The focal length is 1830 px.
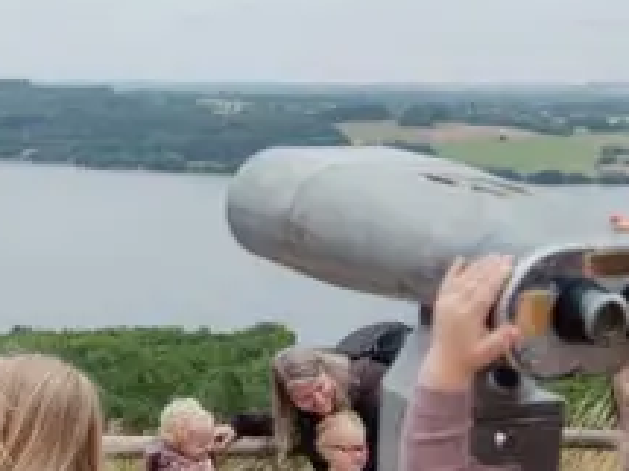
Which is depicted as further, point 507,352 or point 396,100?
point 396,100

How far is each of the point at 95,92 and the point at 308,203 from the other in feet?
15.9

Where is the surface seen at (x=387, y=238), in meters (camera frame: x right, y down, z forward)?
(0.09, 0.00, 2.27)

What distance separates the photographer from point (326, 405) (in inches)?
199

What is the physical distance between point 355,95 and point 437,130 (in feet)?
1.42

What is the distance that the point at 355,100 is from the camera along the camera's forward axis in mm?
4341

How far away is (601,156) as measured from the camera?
5343 millimetres

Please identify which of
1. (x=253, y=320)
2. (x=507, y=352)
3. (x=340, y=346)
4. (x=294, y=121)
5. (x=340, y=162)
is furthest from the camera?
(x=253, y=320)

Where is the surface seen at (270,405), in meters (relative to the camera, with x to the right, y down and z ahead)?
(-0.13, 0.51, 5.48)

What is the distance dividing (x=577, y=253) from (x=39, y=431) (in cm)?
104

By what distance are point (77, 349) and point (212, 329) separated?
818 mm

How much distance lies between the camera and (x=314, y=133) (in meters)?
3.32

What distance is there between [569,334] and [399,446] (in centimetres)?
24

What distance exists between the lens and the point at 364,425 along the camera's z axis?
507 centimetres

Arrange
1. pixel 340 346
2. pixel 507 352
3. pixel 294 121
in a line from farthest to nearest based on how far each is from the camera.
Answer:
pixel 340 346 > pixel 294 121 > pixel 507 352

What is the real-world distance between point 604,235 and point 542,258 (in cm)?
14

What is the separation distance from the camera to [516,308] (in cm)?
200

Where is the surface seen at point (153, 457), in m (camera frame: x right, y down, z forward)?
(-0.46, 0.64, 5.22)

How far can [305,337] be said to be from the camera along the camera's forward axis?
522cm

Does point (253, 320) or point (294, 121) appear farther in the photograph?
point (253, 320)

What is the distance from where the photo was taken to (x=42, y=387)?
2780 mm

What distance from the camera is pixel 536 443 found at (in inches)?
89.6
